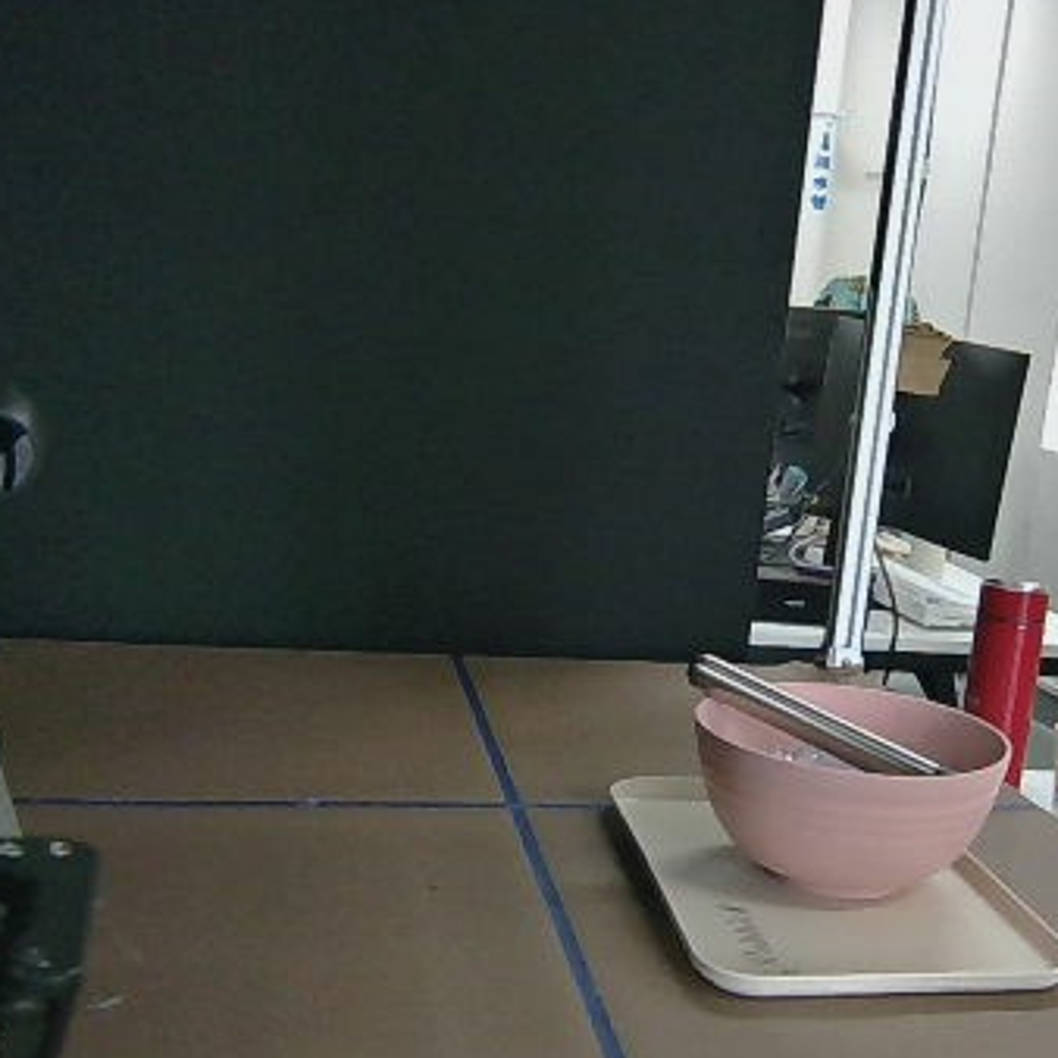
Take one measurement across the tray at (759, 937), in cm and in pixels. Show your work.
Physical span ~ 25.2 cm
Opposite edges: (645, 866), (1055, 982)
Span in pixels = sqrt((1055 - 645)**2 + (982 - 866)**2) = 426 px
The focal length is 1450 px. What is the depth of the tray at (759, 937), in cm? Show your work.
Distance = focal length * physical span / span in pixels = 1450 * 25.2 / 426 = 85.8 cm
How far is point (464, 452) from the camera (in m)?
1.34
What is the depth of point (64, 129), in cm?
119.1
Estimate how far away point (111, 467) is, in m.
1.25
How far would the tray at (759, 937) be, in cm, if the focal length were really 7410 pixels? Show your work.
Distance = focal length * physical span / span in pixels = 7410 * 25.2 / 426 = 438.3 cm
